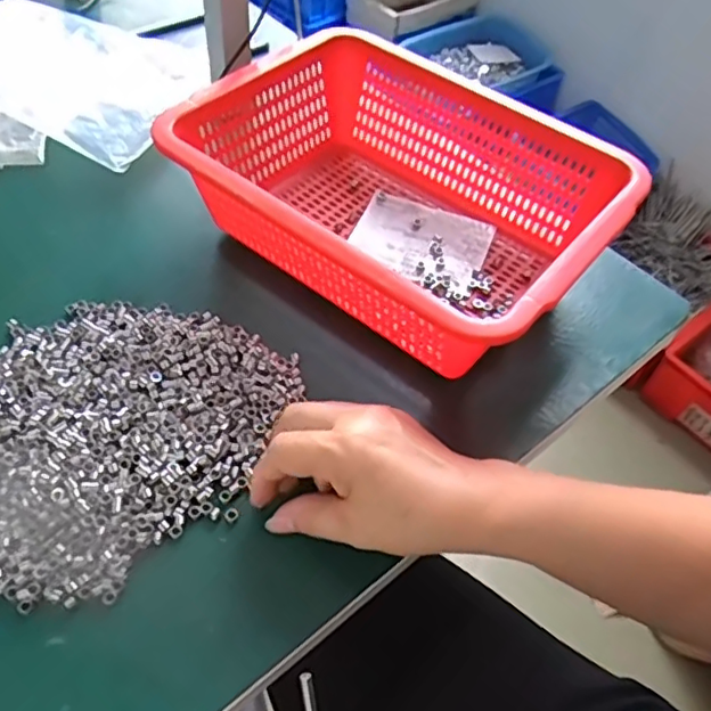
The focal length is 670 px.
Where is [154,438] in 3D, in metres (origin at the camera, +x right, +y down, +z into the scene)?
(-0.126, 0.052, 0.418)

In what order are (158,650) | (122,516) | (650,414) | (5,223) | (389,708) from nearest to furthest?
(158,650)
(122,516)
(389,708)
(5,223)
(650,414)

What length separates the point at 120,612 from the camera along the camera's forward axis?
0.359 m

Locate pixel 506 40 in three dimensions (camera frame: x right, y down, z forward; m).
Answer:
(0.427, -0.891, 1.891)

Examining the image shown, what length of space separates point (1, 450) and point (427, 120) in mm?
416

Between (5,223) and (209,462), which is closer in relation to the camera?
(209,462)

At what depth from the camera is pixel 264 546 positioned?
38.6cm

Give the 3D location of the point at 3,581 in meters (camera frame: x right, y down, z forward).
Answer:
(-0.190, 0.122, 0.361)

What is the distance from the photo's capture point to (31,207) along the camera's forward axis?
556mm

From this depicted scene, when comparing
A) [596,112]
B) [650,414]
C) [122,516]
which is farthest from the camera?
[596,112]

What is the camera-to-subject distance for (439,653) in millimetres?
462

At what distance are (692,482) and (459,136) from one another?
1.034 meters

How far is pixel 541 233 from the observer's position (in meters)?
0.553

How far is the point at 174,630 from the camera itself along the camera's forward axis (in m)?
0.357

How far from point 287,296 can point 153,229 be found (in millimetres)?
134

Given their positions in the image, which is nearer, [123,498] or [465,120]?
[123,498]

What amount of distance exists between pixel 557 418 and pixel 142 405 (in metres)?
0.275

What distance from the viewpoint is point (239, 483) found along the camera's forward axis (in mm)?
408

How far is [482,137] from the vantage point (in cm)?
55.3

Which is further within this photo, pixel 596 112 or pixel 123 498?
pixel 596 112

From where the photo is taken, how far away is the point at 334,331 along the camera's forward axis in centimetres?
49.1

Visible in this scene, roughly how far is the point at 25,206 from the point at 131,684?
1.302 ft

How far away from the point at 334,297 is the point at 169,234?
0.159 metres
